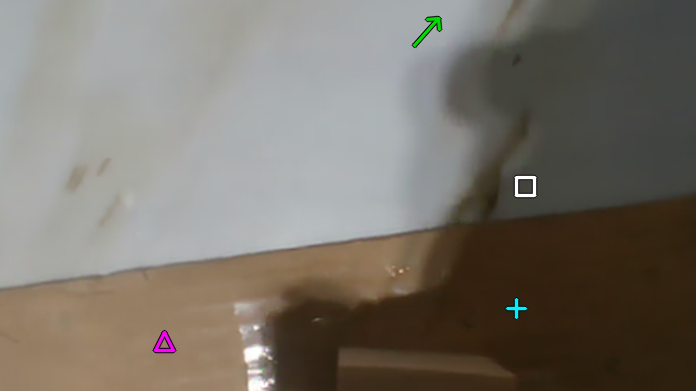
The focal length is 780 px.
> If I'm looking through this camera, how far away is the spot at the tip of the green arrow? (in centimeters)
27.9
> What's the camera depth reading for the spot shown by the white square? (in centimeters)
27.4
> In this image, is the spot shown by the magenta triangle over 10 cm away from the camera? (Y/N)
Y.
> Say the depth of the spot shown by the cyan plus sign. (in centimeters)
26.8
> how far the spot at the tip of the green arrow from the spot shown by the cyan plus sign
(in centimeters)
10.4
